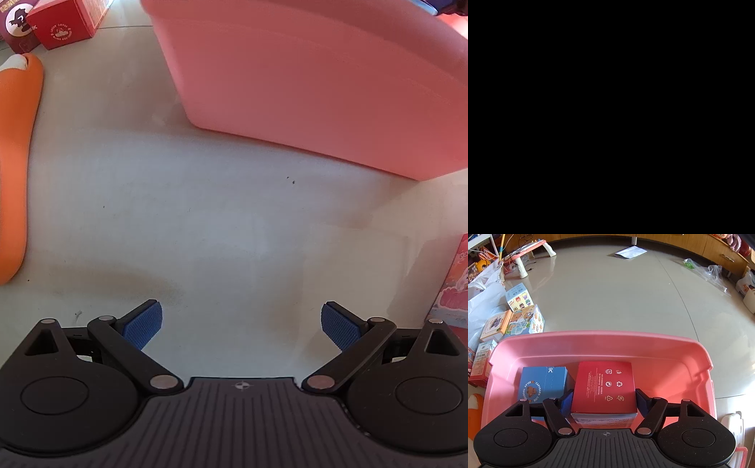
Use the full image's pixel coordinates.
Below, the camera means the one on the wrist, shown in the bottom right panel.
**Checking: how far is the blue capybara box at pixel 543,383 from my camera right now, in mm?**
154

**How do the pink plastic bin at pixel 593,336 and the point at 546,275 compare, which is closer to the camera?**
pink plastic bin at pixel 593,336

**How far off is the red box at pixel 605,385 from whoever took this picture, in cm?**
12.6

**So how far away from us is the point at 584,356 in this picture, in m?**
0.158

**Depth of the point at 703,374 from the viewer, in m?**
0.126

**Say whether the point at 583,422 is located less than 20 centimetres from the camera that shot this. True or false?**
True

